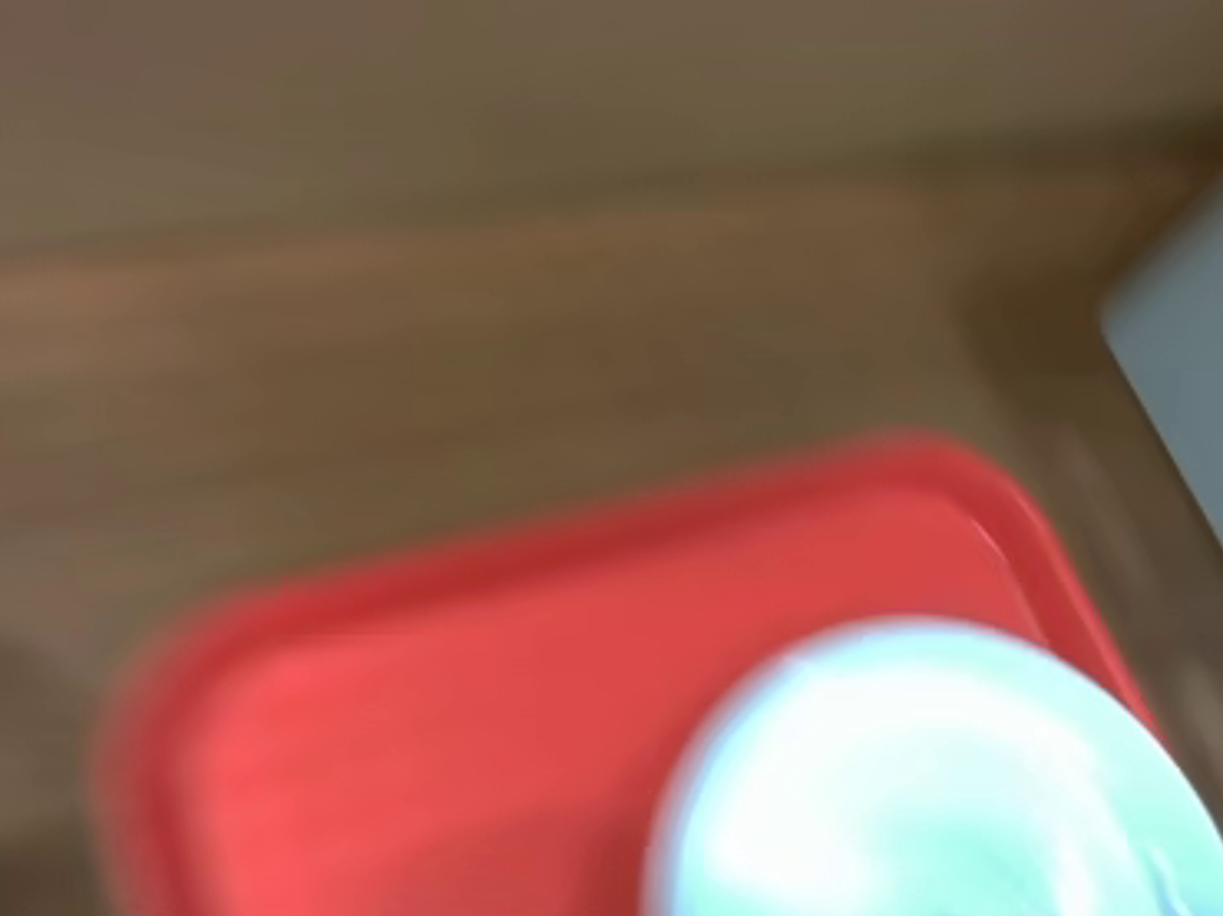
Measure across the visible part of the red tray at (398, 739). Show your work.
Actual size ≈ 30.6 cm
Opposite edges: (122, 895), (1057, 546)
Apparent size = √((1057 − 122)² + (895 − 546)²) = 998 px
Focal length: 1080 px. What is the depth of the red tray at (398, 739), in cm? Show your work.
Depth = focal length × actual size ÷ apparent size = 1080 × 30.6 ÷ 998 = 33.1 cm
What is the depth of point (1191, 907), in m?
0.33
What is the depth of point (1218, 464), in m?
0.40
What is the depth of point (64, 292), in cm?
33.3
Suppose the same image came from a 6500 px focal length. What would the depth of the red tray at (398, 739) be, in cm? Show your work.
Depth = focal length × actual size ÷ apparent size = 6500 × 30.6 ÷ 998 = 199.3 cm
